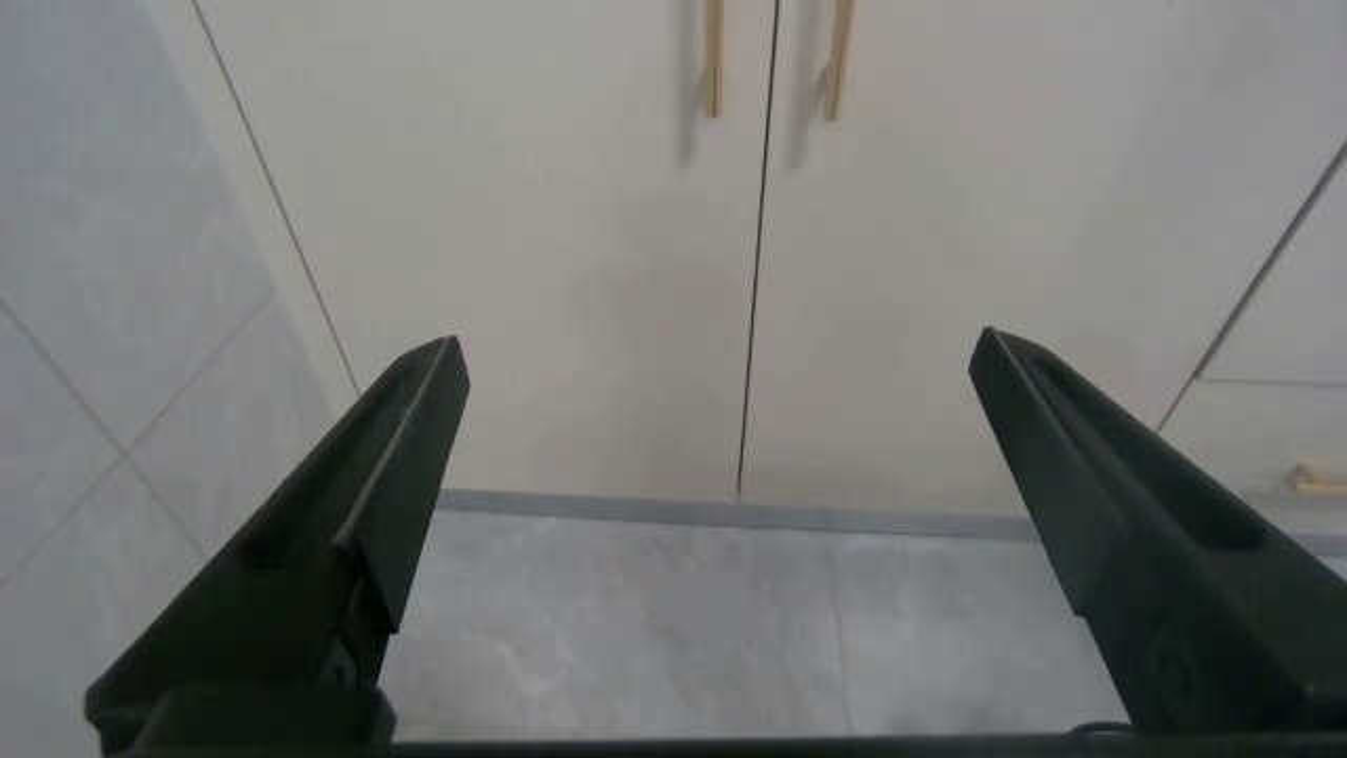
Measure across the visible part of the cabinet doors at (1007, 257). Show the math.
True span ≈ 40.0 cm
Opposite edges: (762, 257), (1263, 257)
Span in the image = 1263 - 762 = 501 px
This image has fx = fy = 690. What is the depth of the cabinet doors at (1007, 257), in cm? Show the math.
Depth = focal length · true span / span in the image = 690 · 40.0 / 501 = 55.1 cm
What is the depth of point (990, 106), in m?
0.47
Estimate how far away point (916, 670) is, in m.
0.74
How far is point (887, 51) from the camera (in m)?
0.45
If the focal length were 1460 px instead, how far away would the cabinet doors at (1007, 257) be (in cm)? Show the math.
Depth = focal length · true span / span in the image = 1460 · 40.0 / 501 = 116.6 cm
